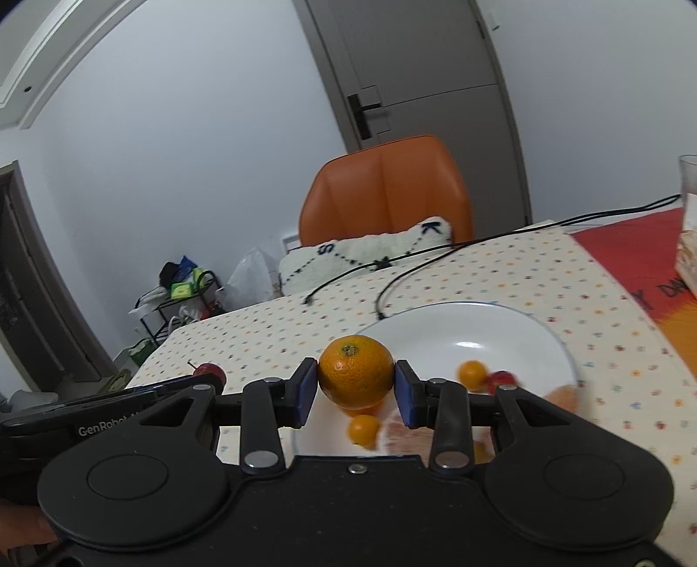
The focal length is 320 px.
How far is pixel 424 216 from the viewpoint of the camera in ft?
2.52

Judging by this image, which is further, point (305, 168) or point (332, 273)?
point (305, 168)

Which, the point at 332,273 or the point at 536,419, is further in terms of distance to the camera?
the point at 332,273

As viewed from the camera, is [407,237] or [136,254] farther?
[136,254]

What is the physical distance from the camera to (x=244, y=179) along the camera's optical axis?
160.5 centimetres

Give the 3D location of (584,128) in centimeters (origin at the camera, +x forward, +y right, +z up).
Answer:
(80.7, 76.9, 54.1)

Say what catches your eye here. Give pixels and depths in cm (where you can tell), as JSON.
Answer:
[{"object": "small orange fruit", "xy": [473, 374], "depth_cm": 22.6}, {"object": "plate", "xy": [479, 323], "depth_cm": 26.7}, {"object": "small red fruit", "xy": [501, 377]}]

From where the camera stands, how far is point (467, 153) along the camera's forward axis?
1.47 m

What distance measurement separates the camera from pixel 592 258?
32.4cm

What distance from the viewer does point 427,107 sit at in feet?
4.52

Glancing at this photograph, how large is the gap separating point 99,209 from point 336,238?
6.492 feet

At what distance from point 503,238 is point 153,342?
2.21m

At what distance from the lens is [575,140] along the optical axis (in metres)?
0.90

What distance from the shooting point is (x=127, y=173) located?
5.188ft

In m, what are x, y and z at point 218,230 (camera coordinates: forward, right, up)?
(1.747, -0.812, 0.332)

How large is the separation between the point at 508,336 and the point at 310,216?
708 millimetres

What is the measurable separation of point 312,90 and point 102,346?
252.9 cm

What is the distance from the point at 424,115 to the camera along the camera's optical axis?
139.8cm
